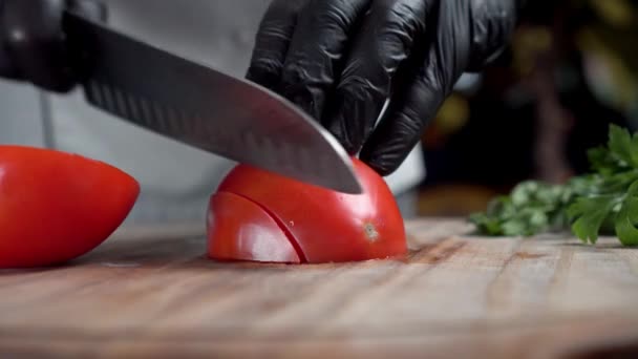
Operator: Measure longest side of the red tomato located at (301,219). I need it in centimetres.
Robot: I'd put the red tomato located at (301,219) at 8.0 cm.
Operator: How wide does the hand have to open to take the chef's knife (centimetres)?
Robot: Around 4.3 cm across.
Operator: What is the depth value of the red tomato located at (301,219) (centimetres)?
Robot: Roughly 49.2 cm from the viewpoint.
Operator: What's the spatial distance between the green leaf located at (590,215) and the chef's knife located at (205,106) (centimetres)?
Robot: 17.7 cm
